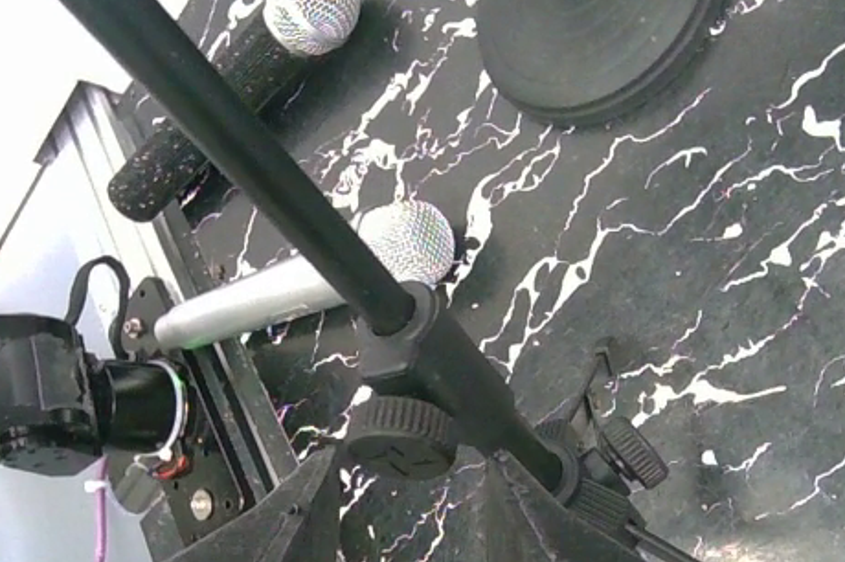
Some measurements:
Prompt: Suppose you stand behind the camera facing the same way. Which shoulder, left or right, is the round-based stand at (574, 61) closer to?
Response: right

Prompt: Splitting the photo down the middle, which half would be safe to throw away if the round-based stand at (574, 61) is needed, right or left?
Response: left

